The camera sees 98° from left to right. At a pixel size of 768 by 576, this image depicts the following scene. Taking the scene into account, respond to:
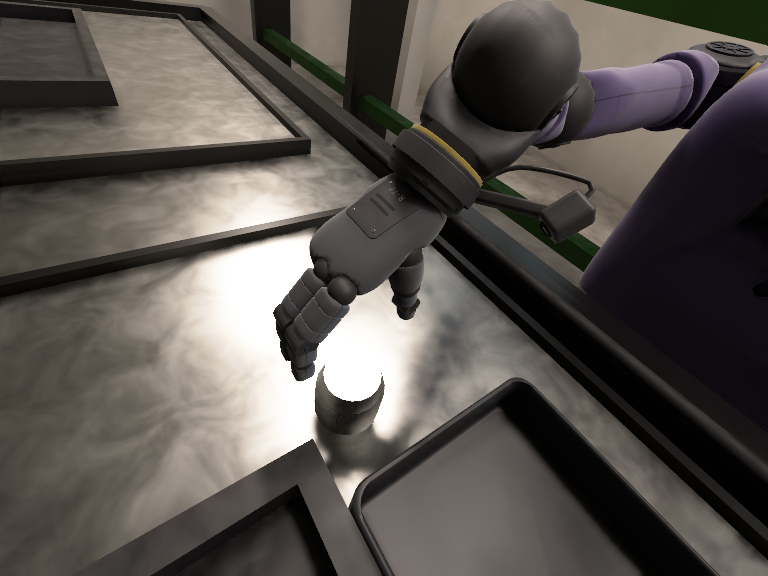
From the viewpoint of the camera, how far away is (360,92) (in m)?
2.302

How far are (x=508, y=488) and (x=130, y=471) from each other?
34.4 centimetres

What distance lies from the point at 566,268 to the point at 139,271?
2.283 m

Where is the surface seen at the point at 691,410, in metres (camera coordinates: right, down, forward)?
(0.363, 0.145, 0.398)

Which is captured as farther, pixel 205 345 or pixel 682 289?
pixel 682 289

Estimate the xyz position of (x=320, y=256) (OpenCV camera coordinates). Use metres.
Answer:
(-0.040, -0.020, 0.212)

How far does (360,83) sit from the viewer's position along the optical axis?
2.260 meters

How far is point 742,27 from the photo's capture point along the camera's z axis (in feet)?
2.707

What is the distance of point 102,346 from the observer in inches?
14.33

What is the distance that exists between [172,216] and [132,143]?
244 mm

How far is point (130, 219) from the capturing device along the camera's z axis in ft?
1.765

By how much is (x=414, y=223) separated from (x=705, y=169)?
1.615ft

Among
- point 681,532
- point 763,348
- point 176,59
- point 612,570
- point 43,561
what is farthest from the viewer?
point 176,59

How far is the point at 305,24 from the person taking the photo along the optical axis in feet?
13.628

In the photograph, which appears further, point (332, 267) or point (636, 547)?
point (636, 547)

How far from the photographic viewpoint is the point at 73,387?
330mm

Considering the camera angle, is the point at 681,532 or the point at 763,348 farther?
the point at 763,348

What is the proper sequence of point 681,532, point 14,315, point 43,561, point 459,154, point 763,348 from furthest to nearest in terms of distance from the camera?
point 763,348, point 14,315, point 681,532, point 43,561, point 459,154

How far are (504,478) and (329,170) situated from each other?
673mm

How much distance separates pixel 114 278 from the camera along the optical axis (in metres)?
0.430

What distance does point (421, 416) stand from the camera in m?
0.371

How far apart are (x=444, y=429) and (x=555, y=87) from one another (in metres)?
0.267

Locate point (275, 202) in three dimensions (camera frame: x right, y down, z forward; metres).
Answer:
(-0.206, -0.162, 0.640)
